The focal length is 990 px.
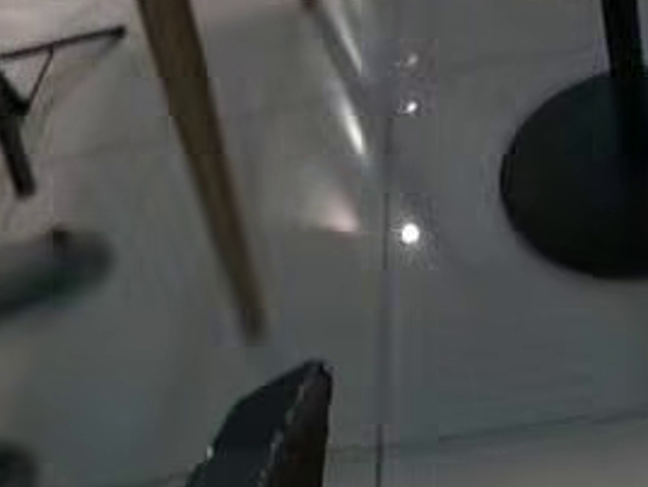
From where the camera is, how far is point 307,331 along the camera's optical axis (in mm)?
1070

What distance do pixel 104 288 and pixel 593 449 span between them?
0.64 m

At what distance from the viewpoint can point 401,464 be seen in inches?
36.26

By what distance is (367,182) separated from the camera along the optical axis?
1.19 metres

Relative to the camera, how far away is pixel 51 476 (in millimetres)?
1069

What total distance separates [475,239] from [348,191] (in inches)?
7.52

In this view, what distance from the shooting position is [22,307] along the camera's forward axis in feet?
4.09

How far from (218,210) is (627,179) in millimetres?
422

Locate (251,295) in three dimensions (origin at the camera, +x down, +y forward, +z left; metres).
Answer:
(0.055, 1.067, 0.074)

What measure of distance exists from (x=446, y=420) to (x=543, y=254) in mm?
208

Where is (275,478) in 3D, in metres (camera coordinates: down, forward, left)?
(0.020, 0.087, 0.004)

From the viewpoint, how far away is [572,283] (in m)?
0.98

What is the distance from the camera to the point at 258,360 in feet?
3.51

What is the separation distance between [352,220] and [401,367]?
0.23 m

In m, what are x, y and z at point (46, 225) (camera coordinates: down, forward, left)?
(-0.023, 1.359, 0.359)

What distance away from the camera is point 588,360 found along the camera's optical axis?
0.91 metres

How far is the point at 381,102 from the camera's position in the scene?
1.28 m

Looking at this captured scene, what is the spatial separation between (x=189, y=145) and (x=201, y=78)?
66 mm
